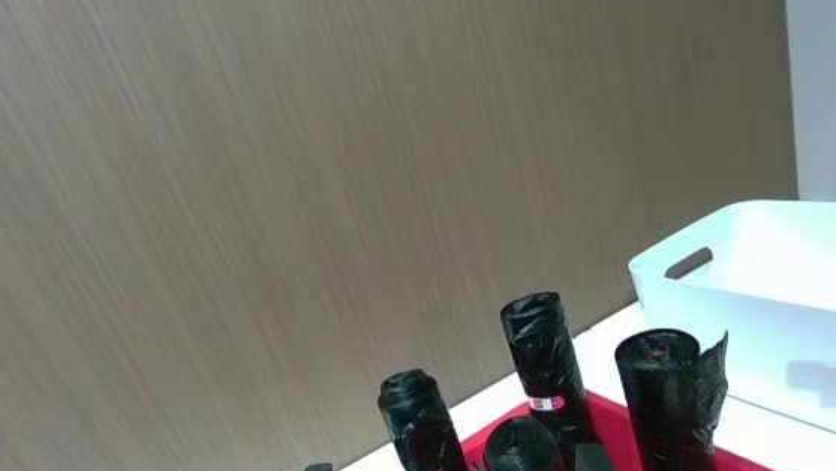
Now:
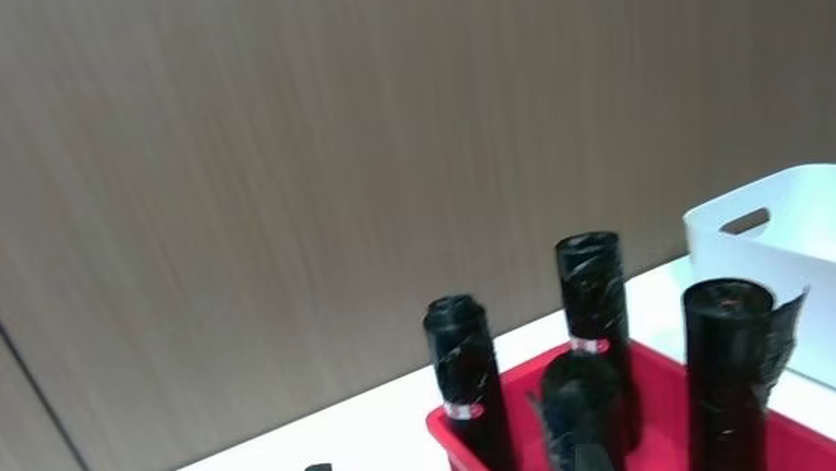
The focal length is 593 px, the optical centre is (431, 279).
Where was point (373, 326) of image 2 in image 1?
[344, 403]
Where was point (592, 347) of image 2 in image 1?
[548, 404]
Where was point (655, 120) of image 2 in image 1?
[595, 175]
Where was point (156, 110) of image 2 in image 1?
[111, 221]
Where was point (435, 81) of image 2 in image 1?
[378, 164]
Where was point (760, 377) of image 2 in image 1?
[697, 421]
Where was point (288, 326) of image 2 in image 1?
[258, 413]
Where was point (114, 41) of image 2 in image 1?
[66, 162]
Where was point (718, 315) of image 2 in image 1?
[648, 367]
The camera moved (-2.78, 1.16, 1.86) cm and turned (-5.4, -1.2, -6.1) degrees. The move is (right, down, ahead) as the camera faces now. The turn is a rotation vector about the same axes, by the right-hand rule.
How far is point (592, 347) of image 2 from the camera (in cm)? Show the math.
Same point in image 1: (548, 404)
Lens distortion: small
Without the rotation = (548, 404) rotated by (5.4, 1.2, 6.1) degrees = (548, 359)
Disparity in x = 548 − 592 = -44 px
Pixels from centre = 548 − 431 = 117 px
Depth = (focal length × move right − pixels from centre × move ahead) ÷ disparity = (593 × (-2.78) − 117 × 1.86) ÷ (-44) = (-1648.54 − 217.62) ÷ (-44) = -1866.16 ÷ (-44) = 42.4 cm
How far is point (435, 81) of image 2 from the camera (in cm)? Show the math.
Same point in image 1: (378, 164)
Lens distortion: small
Without the rotation = (378, 164) rotated by (5.4, 1.2, 6.1) degrees = (405, 101)
Disparity in x = 405 − 435 = -30 px
Pixels from centre = 405 − 431 = -26 px
Depth = (focal length × move right − pixels from centre × move ahead) ÷ disparity = (593 × (-2.78) − (-26) × 1.86) ÷ (-30) = (-1648.54 − (-48.36)) ÷ (-30) = -1600.18 ÷ (-30) = 53.3 cm
